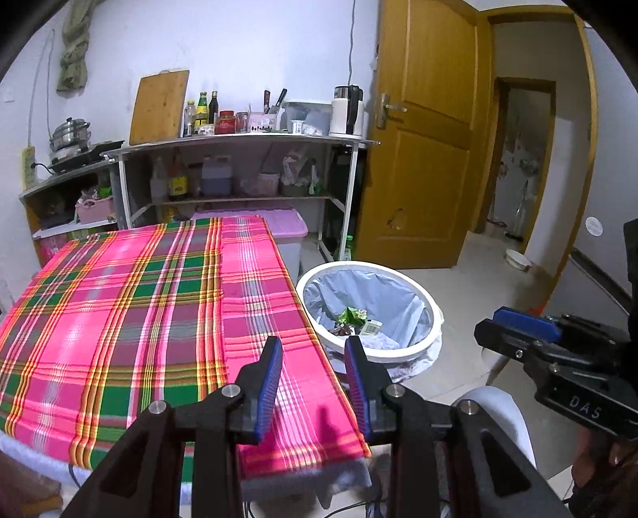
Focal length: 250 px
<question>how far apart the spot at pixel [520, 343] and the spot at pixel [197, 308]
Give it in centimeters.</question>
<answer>33.7 centimeters</answer>
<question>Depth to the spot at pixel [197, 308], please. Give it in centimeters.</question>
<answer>29.4 centimeters</answer>
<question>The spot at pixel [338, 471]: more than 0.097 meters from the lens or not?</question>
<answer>yes</answer>
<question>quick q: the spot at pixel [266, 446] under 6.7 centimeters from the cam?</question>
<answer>no</answer>
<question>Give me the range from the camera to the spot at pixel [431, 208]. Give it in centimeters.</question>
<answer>135.7 centimeters</answer>
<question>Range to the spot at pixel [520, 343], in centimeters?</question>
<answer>10.5 centimeters</answer>
